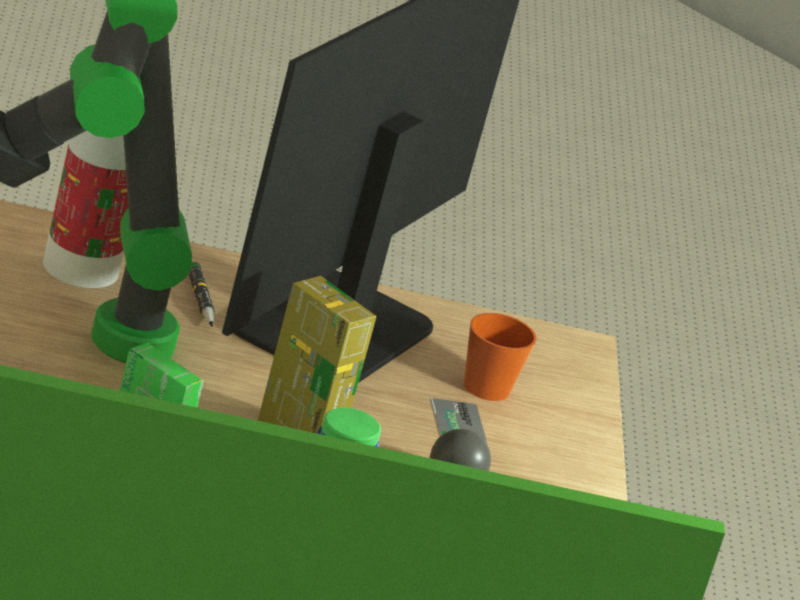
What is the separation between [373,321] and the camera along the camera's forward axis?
142.38 inches

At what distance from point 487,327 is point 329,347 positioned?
338 millimetres

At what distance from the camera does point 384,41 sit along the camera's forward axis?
12.119 ft

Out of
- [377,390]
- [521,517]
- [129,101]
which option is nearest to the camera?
[521,517]

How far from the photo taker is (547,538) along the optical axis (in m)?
3.272

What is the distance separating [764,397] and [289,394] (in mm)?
2219

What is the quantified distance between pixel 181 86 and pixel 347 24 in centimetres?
52.6

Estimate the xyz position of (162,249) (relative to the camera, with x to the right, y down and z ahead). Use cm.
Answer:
(-25.7, -5.5, 370.1)

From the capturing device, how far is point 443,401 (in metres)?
3.857

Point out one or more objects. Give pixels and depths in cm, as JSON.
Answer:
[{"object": "box", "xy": [316, 356], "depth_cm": 363.1}, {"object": "marker", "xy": [201, 292], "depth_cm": 390.9}]

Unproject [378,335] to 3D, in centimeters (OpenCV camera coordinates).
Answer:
(-2.5, 4.1, 393.2)

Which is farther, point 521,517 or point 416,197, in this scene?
point 416,197

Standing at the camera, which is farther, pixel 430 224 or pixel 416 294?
pixel 430 224

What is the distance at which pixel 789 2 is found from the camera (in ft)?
22.918

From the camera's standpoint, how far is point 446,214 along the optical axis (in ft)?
19.909

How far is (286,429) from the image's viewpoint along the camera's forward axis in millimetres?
3238

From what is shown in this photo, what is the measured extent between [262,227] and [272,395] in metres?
0.191

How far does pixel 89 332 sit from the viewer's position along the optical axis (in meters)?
3.803
